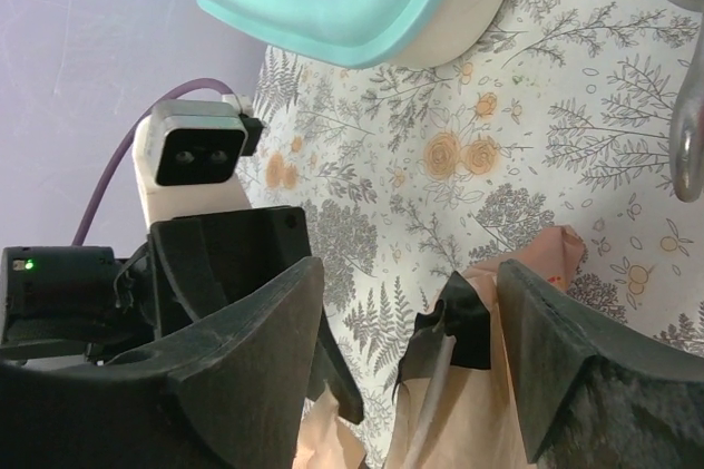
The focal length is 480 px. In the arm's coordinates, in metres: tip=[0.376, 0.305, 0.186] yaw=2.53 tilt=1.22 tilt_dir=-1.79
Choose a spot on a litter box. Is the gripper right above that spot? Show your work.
Litter box: at (360, 0)
Going straight down, the gripper lands at: (641, 277)
Error right in the image ≈ -0.111 m
Error up in the image ≈ 0.172 m
Image right, in the arm's axes = (cos(yaw), sin(yaw)) = (cos(2.53), sin(2.53)) = (-0.819, 0.574)
Image up, in the arm's axes = (-sin(yaw), cos(yaw)) = (-0.574, -0.819)
Move = error right · image right + error up · image up = -0.111 · (-0.819, 0.574) + 0.172 · (-0.574, -0.819) = (-0.008, -0.205) m
New position = tip + move = (0.376, 0.305) + (-0.008, -0.205) = (0.368, 0.100) m
Length of the move = √((-0.008)² + (-0.205)²) = 0.205 m
Lined up (within 0.02 m)? 0.205 ≥ 0.02, so no
